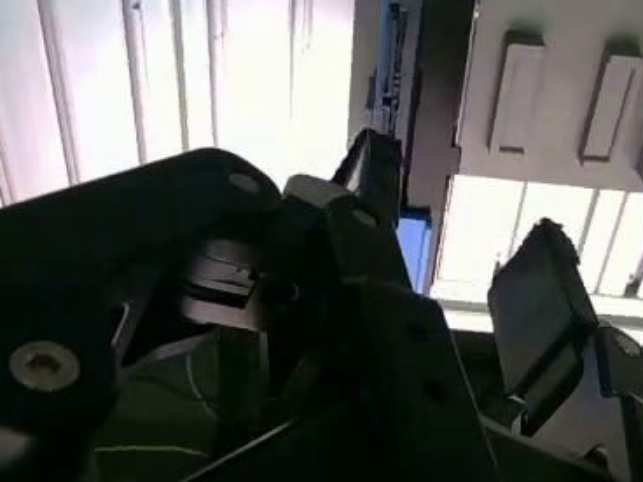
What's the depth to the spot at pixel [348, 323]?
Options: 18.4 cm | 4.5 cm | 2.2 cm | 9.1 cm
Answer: 9.1 cm
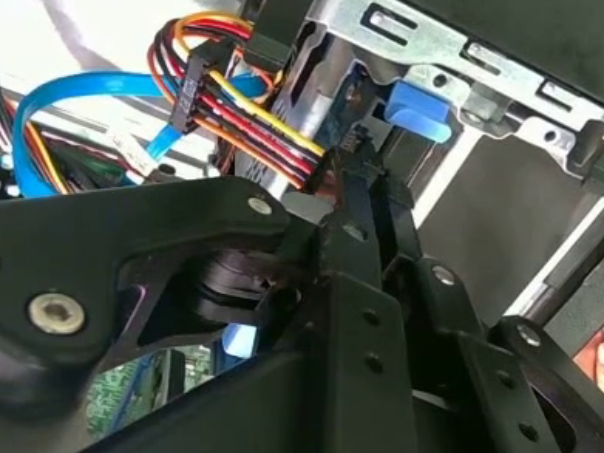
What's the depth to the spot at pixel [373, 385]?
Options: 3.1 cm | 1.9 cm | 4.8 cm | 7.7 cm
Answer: 7.7 cm
